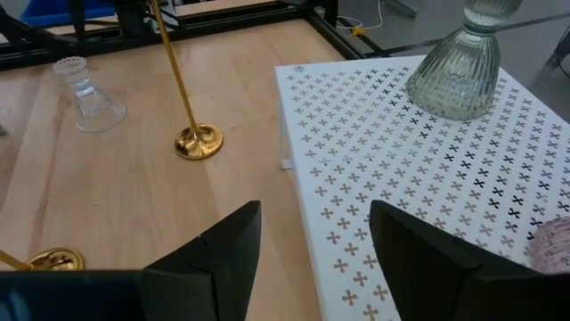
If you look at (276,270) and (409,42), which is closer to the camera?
(276,270)

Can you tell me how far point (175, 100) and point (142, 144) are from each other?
0.349 feet

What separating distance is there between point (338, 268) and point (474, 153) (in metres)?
0.140

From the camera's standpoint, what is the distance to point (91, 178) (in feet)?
1.229

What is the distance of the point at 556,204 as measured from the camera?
0.185 m

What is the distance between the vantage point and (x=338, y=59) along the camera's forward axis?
56.3 cm

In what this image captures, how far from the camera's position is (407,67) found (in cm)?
28.1

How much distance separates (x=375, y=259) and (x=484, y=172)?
10.8 centimetres

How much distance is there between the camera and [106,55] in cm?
58.7

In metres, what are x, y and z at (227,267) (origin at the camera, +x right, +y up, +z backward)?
(-0.014, -0.024, -0.066)

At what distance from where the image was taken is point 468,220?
0.580 ft

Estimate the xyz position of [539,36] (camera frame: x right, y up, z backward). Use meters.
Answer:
(2.132, 1.069, -2.406)

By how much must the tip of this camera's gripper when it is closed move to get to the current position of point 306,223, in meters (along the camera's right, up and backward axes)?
(0.002, -0.018, -0.065)

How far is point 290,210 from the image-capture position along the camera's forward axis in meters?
0.340

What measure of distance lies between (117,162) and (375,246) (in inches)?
15.57

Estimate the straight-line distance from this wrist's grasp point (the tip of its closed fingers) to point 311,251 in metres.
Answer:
0.062

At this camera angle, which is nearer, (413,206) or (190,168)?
(413,206)

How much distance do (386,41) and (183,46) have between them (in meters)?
2.225

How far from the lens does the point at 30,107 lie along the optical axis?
47.5cm

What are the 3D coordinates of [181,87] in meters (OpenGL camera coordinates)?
(-0.125, 0.090, -0.342)

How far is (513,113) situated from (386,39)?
2.490 m

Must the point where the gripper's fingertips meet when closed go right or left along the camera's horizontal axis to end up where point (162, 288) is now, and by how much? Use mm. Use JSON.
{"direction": "left", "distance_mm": 28}

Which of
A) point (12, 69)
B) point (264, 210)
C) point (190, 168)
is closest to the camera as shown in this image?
point (264, 210)

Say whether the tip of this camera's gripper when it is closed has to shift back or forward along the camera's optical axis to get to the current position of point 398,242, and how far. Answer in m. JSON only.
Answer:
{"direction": "back", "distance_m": 0.026}

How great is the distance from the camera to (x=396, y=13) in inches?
109.62

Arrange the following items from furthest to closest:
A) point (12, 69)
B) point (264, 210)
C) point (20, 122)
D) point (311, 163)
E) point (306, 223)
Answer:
1. point (12, 69)
2. point (20, 122)
3. point (264, 210)
4. point (311, 163)
5. point (306, 223)

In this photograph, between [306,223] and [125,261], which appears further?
[125,261]
